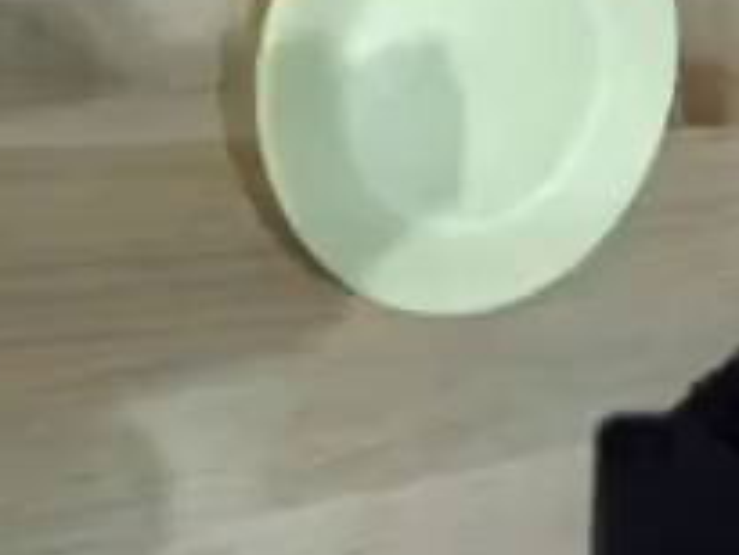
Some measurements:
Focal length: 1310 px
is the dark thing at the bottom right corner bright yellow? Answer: No, it's black.
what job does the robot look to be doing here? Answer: It looks like it's handling or approaching a plate, though the exact task isn't clear.
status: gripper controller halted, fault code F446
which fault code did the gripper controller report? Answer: The gripper controller reported fault code F446.
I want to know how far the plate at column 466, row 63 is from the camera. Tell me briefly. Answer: Looks like 0.306 meters.
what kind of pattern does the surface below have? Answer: It has a streaky, wood-like grain in tan and grey-brown.
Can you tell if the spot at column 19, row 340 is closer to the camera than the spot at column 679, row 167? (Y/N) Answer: Y
